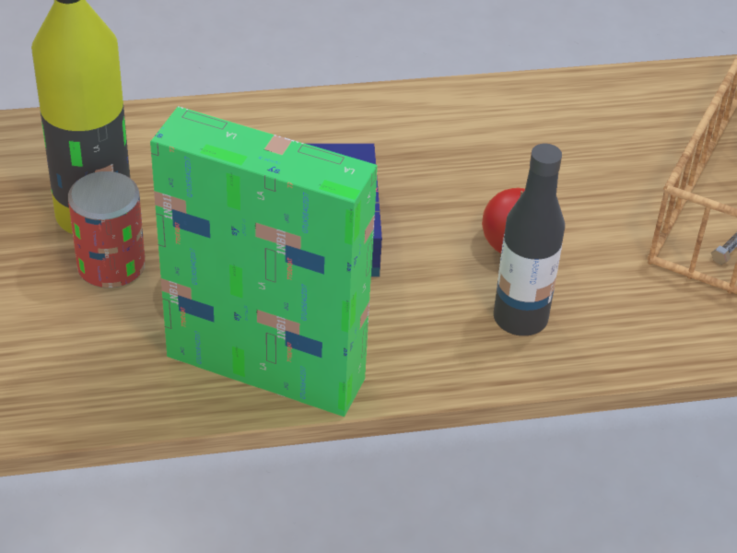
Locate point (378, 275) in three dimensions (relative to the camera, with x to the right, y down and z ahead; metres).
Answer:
(0.011, -0.002, 1.720)

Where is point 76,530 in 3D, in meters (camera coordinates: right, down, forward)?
(-0.478, 0.416, 2.568)

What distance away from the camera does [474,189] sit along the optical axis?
1.830 m

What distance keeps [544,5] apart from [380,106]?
1.809 meters

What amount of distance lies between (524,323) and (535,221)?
141mm

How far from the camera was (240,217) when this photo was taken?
4.725ft

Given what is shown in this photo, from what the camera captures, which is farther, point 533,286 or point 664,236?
point 664,236

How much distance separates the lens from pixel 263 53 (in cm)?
347.6

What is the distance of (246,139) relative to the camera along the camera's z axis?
4.674ft

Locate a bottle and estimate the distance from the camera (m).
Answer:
(532, 249), 1.578 m

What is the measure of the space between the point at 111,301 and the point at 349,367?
30.1 centimetres

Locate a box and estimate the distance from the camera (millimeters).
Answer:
(264, 257), 1465 millimeters

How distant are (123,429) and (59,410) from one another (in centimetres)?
7.0

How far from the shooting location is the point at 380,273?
1.727 metres

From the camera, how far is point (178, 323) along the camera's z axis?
1.582m

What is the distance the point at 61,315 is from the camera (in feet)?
5.460

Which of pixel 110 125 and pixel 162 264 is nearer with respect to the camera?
pixel 162 264

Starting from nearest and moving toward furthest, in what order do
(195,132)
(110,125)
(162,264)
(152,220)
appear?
(195,132), (162,264), (110,125), (152,220)

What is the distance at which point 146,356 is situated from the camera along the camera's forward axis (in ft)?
5.344
